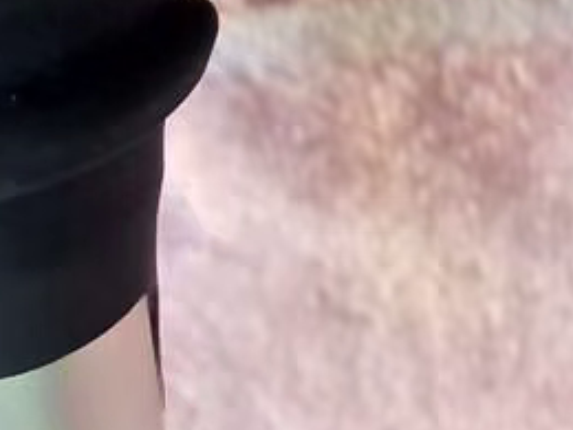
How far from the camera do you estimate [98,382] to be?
0.261 feet

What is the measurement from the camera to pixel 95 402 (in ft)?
0.266

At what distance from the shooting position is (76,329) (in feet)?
0.239

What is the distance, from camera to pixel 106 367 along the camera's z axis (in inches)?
3.13

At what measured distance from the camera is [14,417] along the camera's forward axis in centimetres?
7.5
